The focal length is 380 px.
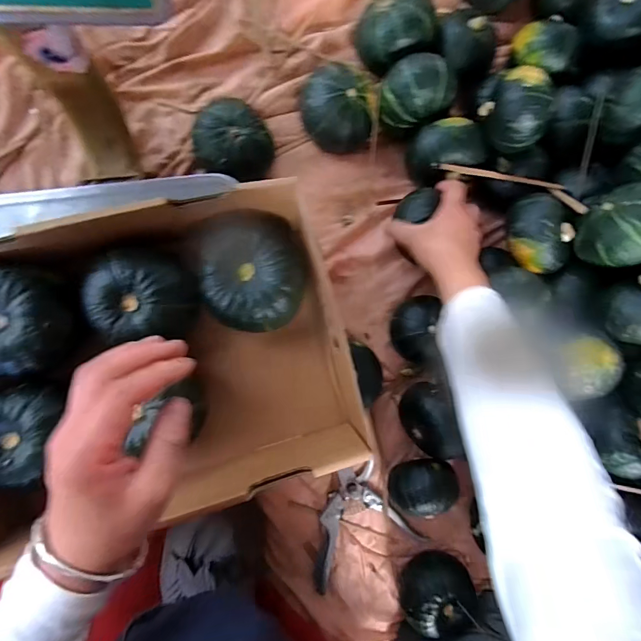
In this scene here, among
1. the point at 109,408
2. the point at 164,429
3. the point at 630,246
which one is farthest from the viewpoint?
the point at 630,246

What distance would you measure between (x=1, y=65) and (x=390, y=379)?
584 mm

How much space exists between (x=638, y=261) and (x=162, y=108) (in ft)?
1.87

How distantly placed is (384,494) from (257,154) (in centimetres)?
46.9

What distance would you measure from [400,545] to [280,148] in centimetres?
56.7

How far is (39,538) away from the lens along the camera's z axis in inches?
8.32

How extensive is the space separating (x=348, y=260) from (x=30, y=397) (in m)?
0.37

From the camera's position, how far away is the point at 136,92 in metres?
0.46

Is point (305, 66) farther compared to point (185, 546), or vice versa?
point (305, 66)

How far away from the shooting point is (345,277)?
0.51 metres

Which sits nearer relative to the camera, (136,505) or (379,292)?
(136,505)

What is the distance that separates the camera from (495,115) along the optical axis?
43.6cm

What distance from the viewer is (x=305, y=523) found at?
515 mm

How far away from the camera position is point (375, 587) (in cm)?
50.9

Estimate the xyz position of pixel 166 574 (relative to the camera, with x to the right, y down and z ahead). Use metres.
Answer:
(-0.185, 0.306, 0.443)

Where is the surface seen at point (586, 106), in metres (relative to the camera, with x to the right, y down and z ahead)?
(0.326, -0.261, 0.467)

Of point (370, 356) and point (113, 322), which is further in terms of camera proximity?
point (370, 356)

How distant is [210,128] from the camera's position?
435mm

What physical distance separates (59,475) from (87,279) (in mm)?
177

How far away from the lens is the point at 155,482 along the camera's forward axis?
214 mm

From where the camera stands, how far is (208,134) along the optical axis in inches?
17.21

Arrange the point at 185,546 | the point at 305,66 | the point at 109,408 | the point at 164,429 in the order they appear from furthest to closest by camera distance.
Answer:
the point at 305,66 → the point at 185,546 → the point at 164,429 → the point at 109,408

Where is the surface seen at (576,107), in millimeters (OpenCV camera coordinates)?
(313, -259, 466)
